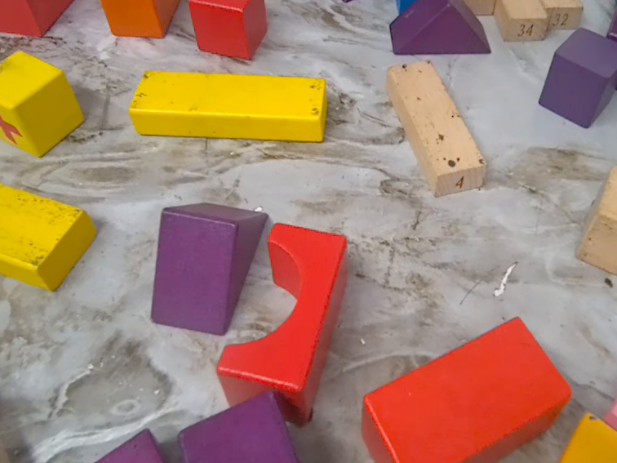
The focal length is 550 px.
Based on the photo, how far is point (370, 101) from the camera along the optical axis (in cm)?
28.7

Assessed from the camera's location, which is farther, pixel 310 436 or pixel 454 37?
pixel 454 37

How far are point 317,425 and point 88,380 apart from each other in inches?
3.25

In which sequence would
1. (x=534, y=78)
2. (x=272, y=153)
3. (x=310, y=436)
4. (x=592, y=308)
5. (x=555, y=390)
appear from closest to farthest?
(x=555, y=390) < (x=310, y=436) < (x=592, y=308) < (x=272, y=153) < (x=534, y=78)

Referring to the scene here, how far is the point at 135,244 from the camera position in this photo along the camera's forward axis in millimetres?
239

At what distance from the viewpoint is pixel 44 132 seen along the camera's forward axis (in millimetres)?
269

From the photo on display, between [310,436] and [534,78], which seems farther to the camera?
[534,78]

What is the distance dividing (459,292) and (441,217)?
0.122ft

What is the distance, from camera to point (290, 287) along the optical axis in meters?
0.215

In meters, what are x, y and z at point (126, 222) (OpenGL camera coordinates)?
(-0.075, 0.003, -0.247)

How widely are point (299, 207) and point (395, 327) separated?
0.228 ft

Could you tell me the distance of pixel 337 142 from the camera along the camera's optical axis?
270 mm

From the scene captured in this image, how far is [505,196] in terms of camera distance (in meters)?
0.245

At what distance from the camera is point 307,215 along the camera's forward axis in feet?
0.800

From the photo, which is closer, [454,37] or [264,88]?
[264,88]

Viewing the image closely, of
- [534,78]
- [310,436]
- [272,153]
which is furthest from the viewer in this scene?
[534,78]

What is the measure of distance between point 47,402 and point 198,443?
73 millimetres

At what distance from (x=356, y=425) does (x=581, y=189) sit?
149mm

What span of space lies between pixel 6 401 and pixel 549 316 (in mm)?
199

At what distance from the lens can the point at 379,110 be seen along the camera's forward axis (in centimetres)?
28.3

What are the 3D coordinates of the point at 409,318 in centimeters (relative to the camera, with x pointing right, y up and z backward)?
(4.0, -3.2, -21.0)

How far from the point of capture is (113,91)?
0.982ft

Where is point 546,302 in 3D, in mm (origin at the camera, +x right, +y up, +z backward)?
(96, -27, -210)
